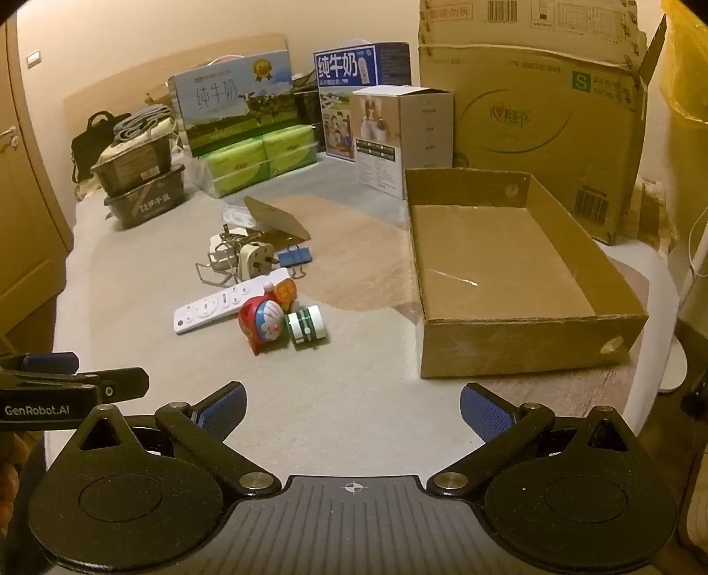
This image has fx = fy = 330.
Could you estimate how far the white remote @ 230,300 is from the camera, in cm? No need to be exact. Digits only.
35
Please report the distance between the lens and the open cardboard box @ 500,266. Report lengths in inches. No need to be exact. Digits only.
15
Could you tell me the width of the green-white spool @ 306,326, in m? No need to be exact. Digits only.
0.03
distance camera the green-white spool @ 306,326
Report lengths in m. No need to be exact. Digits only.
0.30
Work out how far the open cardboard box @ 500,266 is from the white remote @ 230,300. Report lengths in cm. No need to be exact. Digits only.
32
